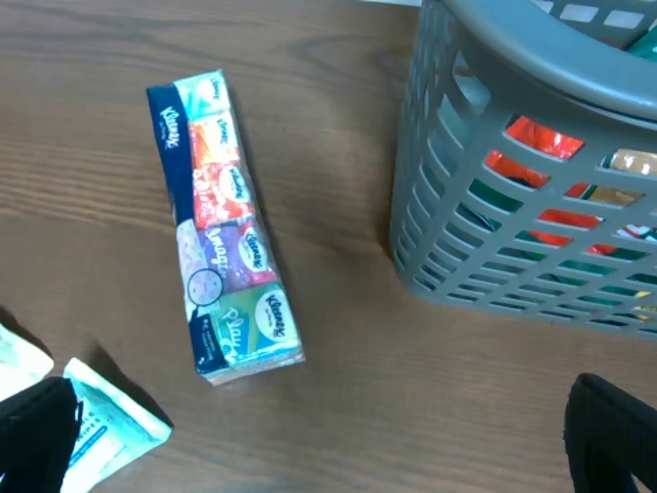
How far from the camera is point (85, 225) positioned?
1.252 feet

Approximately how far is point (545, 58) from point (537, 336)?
0.297m

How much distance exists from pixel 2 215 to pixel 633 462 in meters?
0.463

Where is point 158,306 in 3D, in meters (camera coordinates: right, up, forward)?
(-0.141, -0.049, 0.357)

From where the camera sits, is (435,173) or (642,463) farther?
(435,173)

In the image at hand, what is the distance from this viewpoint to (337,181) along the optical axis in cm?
43.1

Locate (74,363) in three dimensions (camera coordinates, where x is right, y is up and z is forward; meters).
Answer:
(-0.181, -0.084, 0.300)

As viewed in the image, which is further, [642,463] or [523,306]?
[523,306]

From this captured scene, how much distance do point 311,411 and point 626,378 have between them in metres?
0.255

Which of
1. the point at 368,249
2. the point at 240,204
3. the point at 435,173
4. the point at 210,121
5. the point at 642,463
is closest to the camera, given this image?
the point at 642,463

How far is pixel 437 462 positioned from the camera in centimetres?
33.1

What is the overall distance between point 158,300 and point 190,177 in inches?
4.19

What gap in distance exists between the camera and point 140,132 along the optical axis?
433 millimetres

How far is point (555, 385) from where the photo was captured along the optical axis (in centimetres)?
36.7

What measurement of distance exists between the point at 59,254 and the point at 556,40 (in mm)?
385

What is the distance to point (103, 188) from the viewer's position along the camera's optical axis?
400 millimetres

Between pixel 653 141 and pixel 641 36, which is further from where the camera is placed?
pixel 641 36

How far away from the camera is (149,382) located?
1.085 feet

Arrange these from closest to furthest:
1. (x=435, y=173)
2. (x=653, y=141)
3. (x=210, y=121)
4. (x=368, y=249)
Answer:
(x=653, y=141) → (x=435, y=173) → (x=210, y=121) → (x=368, y=249)

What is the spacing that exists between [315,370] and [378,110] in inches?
11.01

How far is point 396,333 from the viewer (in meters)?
0.371

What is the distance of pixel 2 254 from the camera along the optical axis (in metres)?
0.361

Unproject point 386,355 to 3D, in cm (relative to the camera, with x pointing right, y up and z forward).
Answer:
(4.6, -8.7, 36.2)
